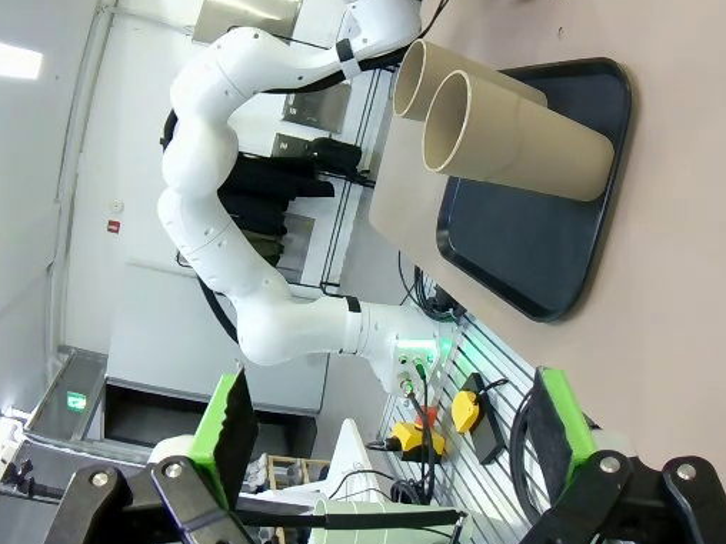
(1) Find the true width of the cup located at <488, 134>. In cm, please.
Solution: 7.3
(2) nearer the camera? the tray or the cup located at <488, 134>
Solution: cup
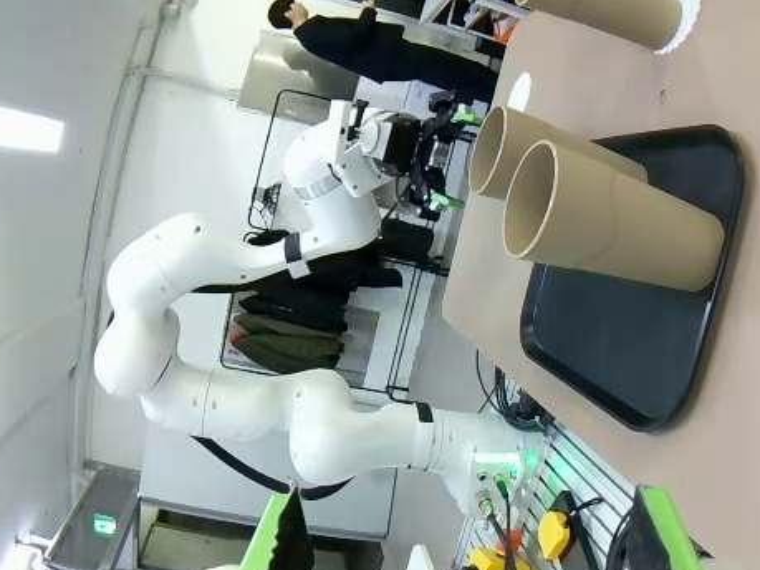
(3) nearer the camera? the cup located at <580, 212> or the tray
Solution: cup
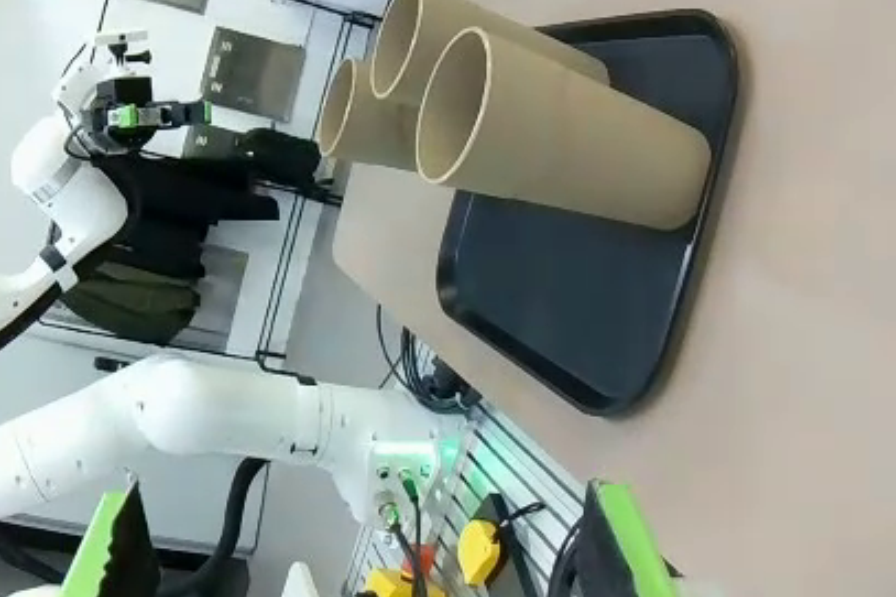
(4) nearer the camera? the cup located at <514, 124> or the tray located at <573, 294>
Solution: cup
